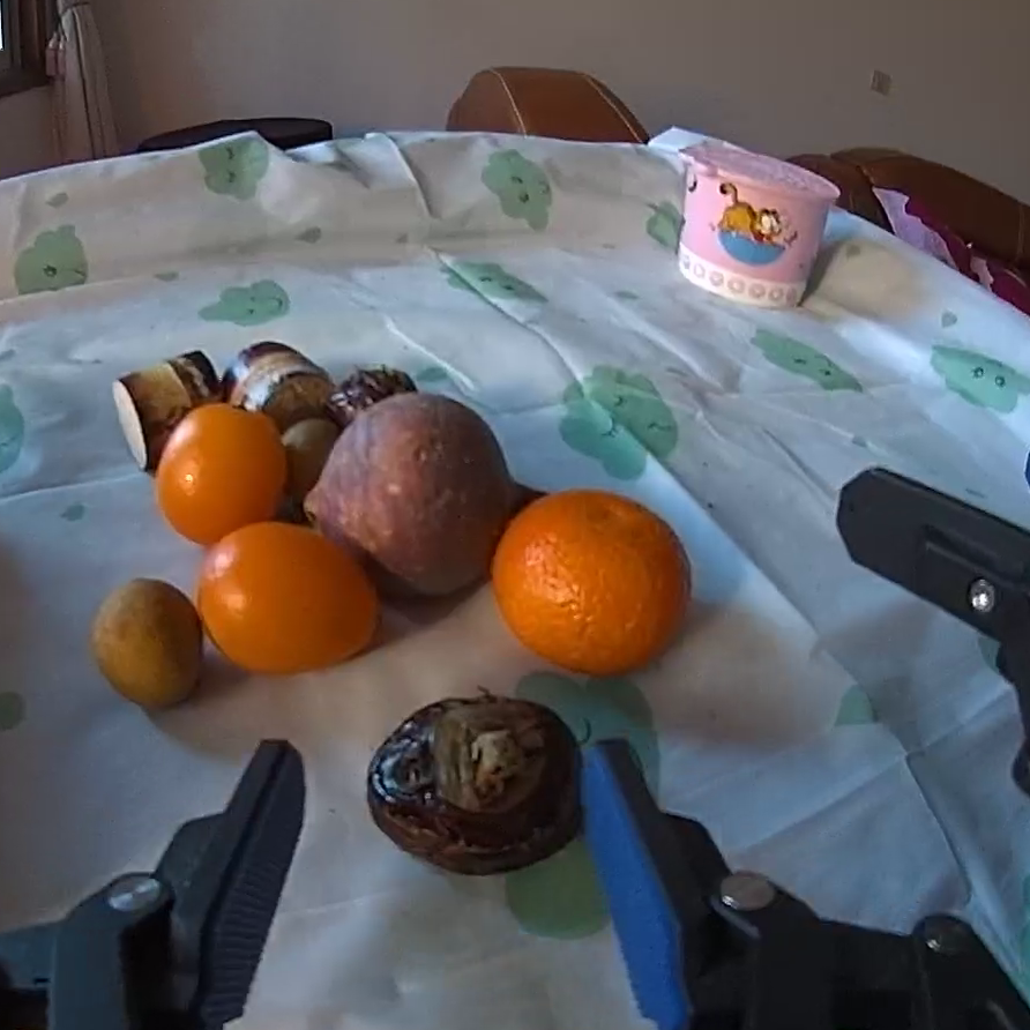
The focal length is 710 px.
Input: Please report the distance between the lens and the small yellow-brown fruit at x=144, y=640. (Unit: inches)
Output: It's roughly 5.5 in from the lens.
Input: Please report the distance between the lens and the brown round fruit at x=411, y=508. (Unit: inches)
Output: It's roughly 6.0 in from the lens.
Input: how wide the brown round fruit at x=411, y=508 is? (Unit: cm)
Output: My estimate is 4.4 cm.
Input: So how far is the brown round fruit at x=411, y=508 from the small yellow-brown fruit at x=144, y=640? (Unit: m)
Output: They're about 0.064 m apart.
